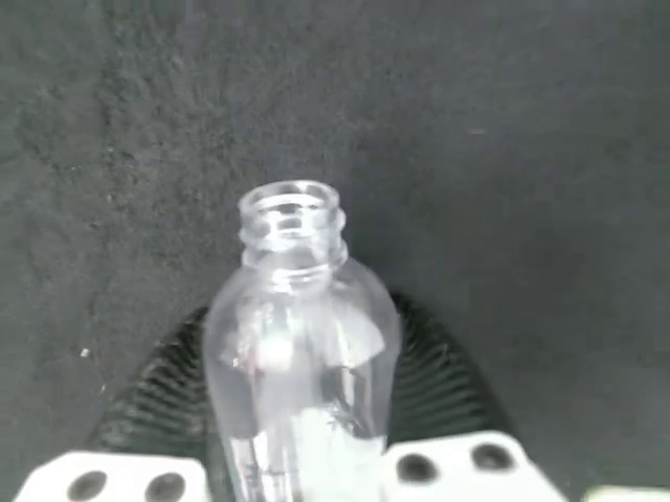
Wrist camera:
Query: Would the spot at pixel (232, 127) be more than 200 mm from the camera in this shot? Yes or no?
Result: No
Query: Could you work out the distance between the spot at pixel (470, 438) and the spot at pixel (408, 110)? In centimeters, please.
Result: Around 7.6 cm.
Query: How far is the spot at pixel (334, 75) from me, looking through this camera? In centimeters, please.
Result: That's 11.4 cm.
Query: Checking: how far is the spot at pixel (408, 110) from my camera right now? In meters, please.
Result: I'd estimate 0.117 m.
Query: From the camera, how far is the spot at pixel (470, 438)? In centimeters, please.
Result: Roughly 8.1 cm.
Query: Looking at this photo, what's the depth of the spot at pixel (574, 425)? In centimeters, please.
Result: Its depth is about 16.7 cm.
